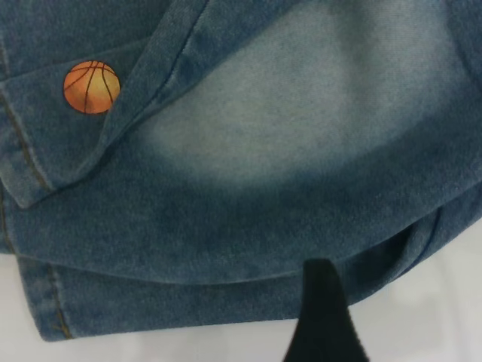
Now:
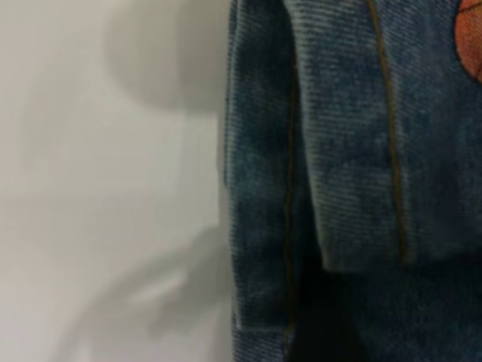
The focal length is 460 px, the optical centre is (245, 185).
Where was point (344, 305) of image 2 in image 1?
on the gripper
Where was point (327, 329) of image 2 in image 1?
on the gripper
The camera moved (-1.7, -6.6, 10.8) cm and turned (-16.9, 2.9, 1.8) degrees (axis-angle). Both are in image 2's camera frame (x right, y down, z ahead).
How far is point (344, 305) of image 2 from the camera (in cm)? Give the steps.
In image 1: it moves with the camera, so can't triangulate
Estimated depth ≈ 10.5 cm
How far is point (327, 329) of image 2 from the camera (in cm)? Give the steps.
In image 1: it moves with the camera, so can't triangulate
Estimated depth ≈ 9.1 cm
